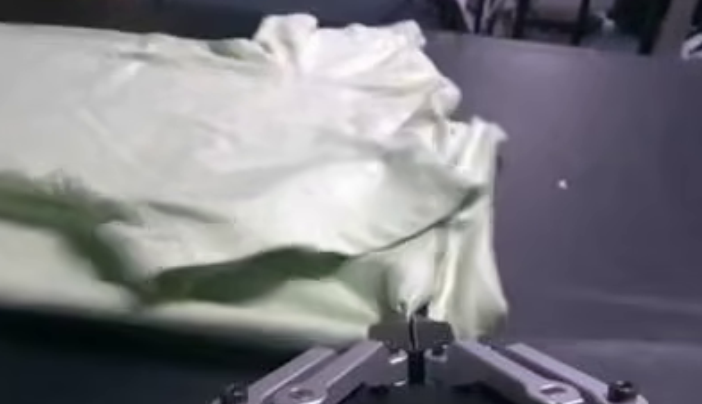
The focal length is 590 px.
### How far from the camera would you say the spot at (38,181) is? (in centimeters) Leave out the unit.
29.0

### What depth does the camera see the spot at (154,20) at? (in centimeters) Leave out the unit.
58.2

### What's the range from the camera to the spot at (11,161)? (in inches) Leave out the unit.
12.1

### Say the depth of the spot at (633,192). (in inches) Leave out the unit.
13.7

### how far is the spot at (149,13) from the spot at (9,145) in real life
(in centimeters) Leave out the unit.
31.9

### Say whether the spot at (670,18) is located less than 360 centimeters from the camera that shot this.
yes

